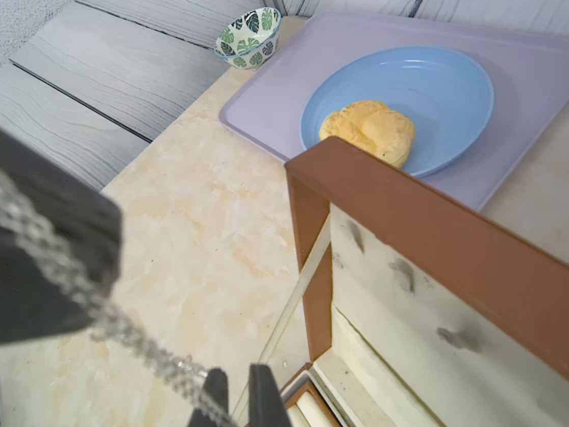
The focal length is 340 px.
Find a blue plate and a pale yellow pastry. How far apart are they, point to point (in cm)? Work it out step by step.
Blue plate: at (440, 79), depth ≈ 38.7 cm
Pale yellow pastry: at (369, 127), depth ≈ 35.8 cm
Gap in the image plane ≈ 10.8 cm
Depth gap = 38.7 - 35.8 = 2.9 cm
Total distance = sqrt(gap in the image plane^2 + depth gap^2) = sqrt(10.8^2 + 2.9^2) = 11.2 cm
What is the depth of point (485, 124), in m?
0.328
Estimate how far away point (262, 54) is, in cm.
54.8
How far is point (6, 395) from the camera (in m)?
0.426
